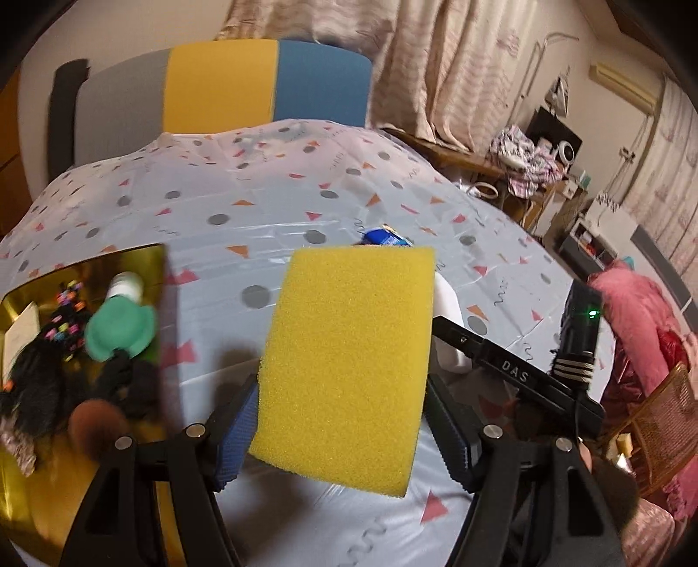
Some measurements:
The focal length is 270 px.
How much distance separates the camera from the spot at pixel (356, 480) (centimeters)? 8.1
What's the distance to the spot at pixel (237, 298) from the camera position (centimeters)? 25.3
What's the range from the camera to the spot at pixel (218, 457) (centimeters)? 6.3
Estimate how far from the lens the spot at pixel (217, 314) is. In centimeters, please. 23.4
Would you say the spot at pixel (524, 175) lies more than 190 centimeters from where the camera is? No.
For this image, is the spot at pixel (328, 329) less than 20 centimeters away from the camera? Yes.
